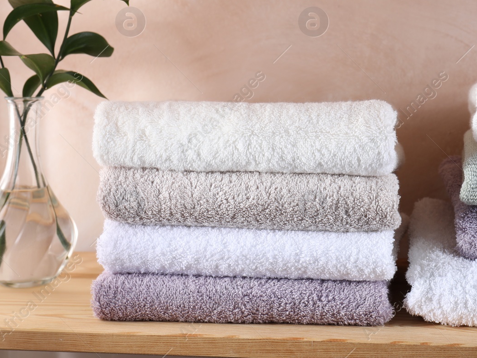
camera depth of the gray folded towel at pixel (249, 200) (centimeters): 87.5
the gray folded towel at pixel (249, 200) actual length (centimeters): 30.3
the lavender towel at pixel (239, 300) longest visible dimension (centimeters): 30.1
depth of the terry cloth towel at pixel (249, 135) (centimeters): 88.2
